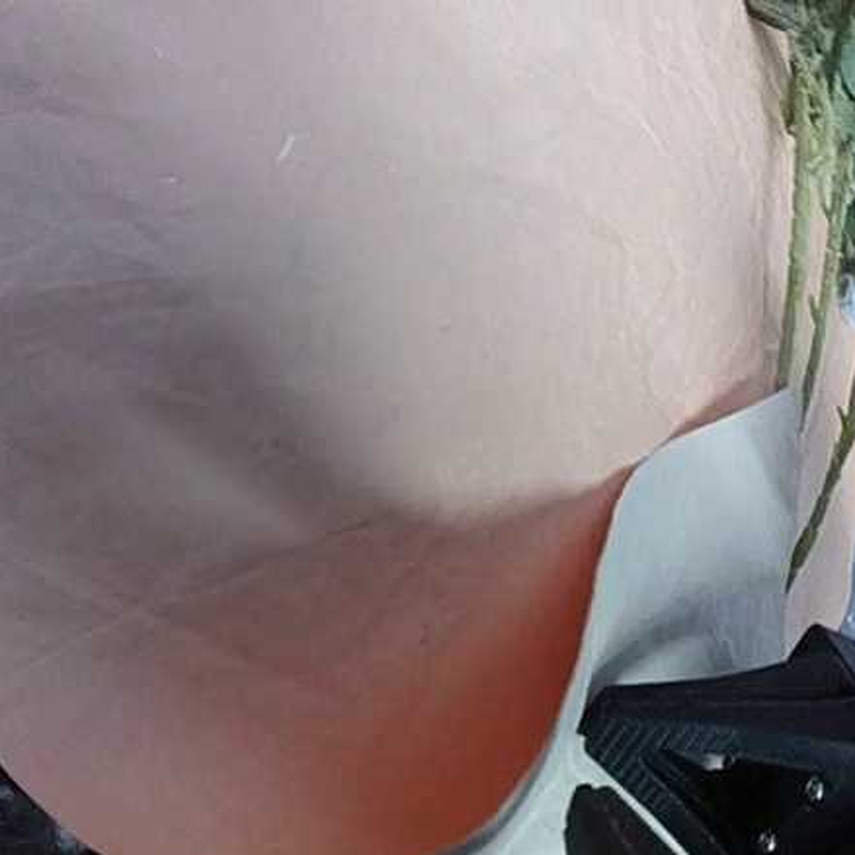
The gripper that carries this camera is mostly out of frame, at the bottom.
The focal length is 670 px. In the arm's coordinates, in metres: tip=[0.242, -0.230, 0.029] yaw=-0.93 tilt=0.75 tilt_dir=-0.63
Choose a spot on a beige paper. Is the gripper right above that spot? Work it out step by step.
Beige paper: at (276, 330)
Where the gripper would land: (320, 765)
Error right in the image ≈ -0.003 m
Error up in the image ≈ 0.072 m
Image right, in the arm's axes = (cos(yaw), sin(yaw)) = (cos(-0.93), sin(-0.93)) = (0.598, -0.802)
Image up, in the arm's axes = (-sin(yaw), cos(yaw)) = (0.802, 0.598)
Move = error right × image right + error up × image up = -0.003 × (0.598, -0.802) + 0.072 × (0.802, 0.598) = (0.056, 0.045) m
Target = tip + move = (0.242, -0.230) + (0.056, 0.045) = (0.298, -0.185) m
Length of the move = √(0.056² + 0.045²) = 0.072 m
Lined up (within 0.02 m)? 0.072 ≥ 0.02, so no
